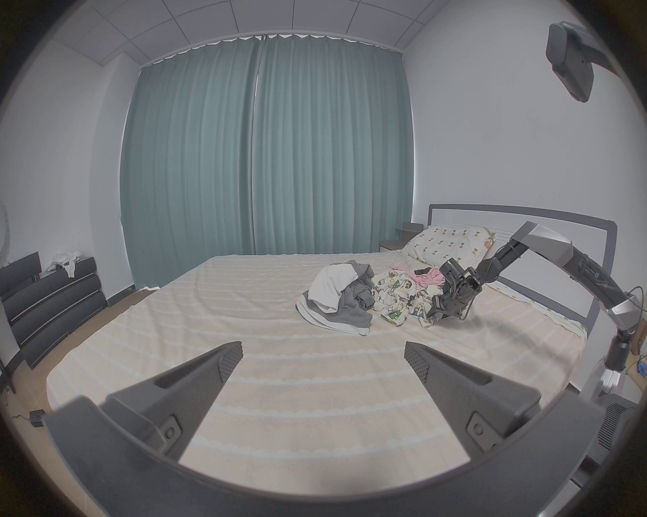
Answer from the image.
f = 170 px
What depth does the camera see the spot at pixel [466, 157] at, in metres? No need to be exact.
It's roughly 0.96 metres from the lens.
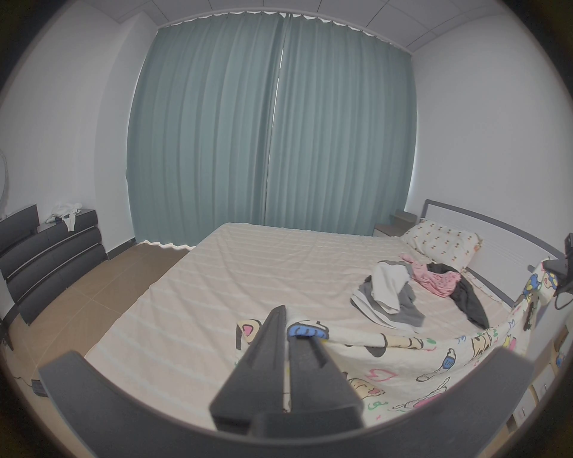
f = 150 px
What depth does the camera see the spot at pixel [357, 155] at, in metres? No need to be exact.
It's roughly 1.39 metres from the lens.
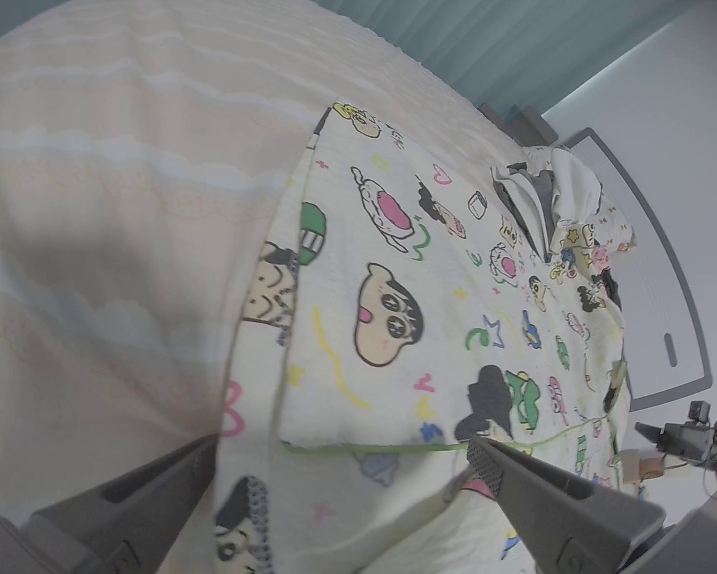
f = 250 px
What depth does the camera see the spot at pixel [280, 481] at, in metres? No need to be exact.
It's roughly 0.06 metres from the lens.
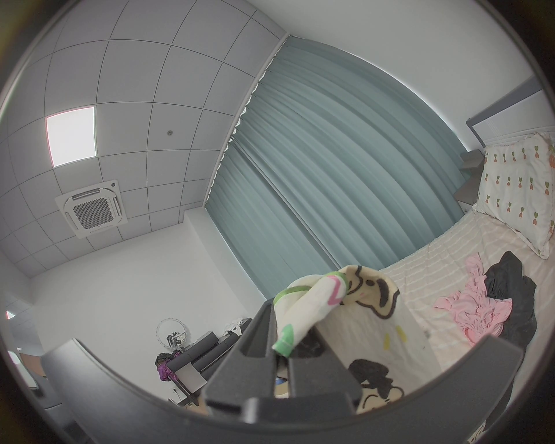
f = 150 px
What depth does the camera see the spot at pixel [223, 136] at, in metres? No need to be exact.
It's roughly 2.05 metres from the lens.
